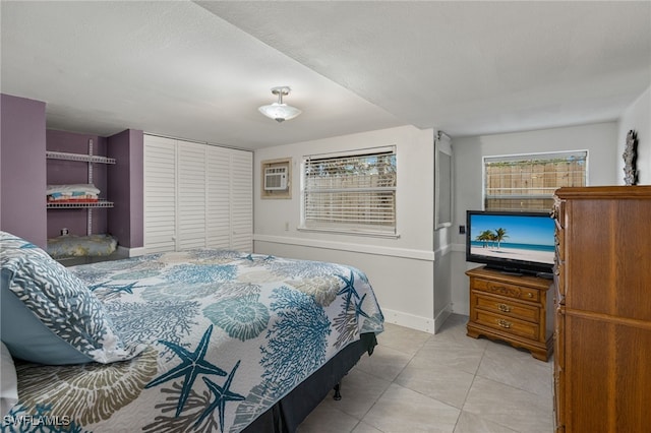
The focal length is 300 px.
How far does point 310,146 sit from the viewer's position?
168 inches

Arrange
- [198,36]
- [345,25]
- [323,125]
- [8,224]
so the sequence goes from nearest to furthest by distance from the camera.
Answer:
[345,25]
[198,36]
[8,224]
[323,125]

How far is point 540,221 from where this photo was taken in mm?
2924

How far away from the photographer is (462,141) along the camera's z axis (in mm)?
3725

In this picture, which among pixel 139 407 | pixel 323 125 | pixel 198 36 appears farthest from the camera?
pixel 323 125

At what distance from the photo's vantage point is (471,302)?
3.20 m

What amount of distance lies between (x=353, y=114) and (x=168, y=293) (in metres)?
2.23

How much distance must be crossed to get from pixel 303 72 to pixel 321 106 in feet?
2.32

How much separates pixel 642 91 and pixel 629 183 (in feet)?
2.10

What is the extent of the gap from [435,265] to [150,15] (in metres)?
3.21

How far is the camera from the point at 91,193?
3355 millimetres

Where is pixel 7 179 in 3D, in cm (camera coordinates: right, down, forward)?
(-249, -29, 238)

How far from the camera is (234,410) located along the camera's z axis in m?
1.29

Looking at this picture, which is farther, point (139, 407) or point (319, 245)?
point (319, 245)

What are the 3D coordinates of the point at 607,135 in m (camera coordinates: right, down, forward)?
(2.72, -0.78, 2.93)

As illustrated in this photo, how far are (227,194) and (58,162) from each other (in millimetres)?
1938

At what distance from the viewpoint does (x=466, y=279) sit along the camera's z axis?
3760 millimetres

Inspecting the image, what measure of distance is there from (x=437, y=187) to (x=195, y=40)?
105 inches

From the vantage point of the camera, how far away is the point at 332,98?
2.50 metres

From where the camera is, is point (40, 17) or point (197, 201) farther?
point (197, 201)

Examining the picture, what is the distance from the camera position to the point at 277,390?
59.2 inches

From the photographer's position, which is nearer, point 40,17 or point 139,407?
point 139,407

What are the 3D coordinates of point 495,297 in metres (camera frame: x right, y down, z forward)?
(1.70, 0.81, 3.04)
